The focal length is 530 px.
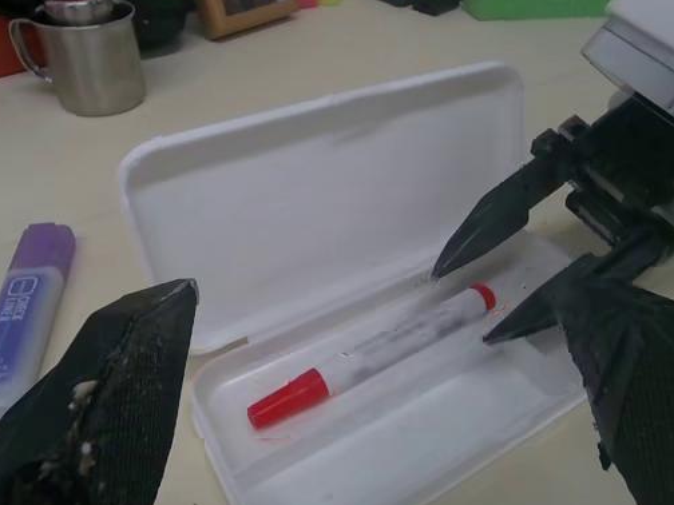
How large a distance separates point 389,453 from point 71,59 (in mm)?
416

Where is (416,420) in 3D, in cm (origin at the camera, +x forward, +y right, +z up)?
(24.2, 3.6, -7.6)

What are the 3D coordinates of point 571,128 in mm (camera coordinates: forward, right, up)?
(260, 116, 61)

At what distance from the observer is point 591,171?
241 millimetres

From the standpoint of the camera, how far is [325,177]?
0.25 metres

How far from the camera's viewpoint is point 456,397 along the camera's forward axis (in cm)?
25.1

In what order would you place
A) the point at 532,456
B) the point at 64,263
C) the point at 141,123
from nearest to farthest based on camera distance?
the point at 532,456, the point at 64,263, the point at 141,123

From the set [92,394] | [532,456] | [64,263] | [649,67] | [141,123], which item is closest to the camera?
[92,394]

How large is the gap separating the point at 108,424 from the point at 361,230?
0.21 metres

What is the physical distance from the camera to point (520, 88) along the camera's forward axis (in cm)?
28.6

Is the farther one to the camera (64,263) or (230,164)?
(64,263)

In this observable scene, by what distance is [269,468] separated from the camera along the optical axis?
0.732 ft

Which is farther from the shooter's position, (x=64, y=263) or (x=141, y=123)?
(x=141, y=123)

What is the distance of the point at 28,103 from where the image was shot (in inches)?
19.50

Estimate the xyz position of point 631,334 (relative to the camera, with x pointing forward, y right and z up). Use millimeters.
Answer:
(78, 44, -12)

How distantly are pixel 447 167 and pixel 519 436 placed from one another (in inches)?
5.41

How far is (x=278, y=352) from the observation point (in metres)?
0.27

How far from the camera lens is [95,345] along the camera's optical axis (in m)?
0.07

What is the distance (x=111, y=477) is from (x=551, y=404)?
222 mm

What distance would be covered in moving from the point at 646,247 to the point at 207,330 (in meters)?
0.19

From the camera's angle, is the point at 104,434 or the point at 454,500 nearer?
the point at 104,434

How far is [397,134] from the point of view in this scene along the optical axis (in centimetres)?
26.1

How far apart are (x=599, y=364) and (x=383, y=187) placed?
0.19 metres
